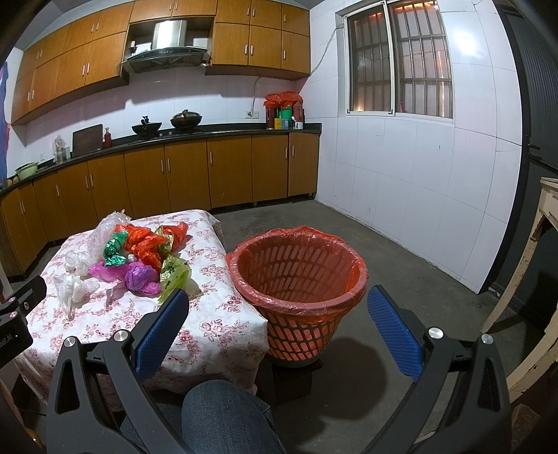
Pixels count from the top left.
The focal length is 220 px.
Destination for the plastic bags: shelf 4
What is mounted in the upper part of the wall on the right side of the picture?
It is a window with bars behind the glass.
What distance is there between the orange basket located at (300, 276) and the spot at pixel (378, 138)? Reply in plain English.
Estimated: 56.9 inches.
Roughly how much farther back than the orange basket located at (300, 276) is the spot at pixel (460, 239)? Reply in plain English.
About 16.5 inches further away.
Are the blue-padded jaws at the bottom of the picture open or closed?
The jaws are open.
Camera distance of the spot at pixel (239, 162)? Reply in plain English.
About 74.9 inches from the camera.
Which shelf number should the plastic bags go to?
The plastic bags should go to shelf 4.
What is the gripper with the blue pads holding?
Nothing
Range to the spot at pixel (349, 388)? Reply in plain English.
22.1 inches, roughly.
